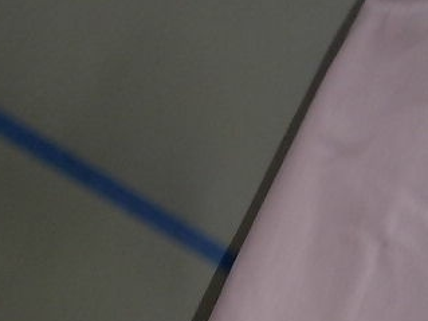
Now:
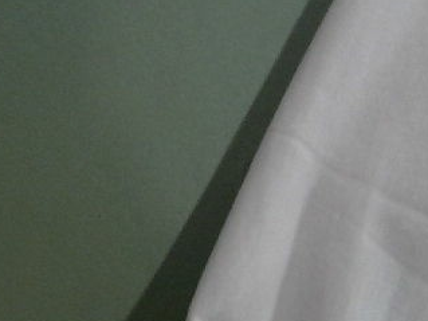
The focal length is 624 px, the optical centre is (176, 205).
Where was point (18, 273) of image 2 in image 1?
out of view
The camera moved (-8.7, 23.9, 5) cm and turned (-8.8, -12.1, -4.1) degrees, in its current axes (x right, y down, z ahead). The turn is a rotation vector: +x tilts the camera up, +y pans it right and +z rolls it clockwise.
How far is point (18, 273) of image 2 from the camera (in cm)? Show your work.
In image 1: out of view, so can't triangulate
Estimated depth ≈ 17.6 cm
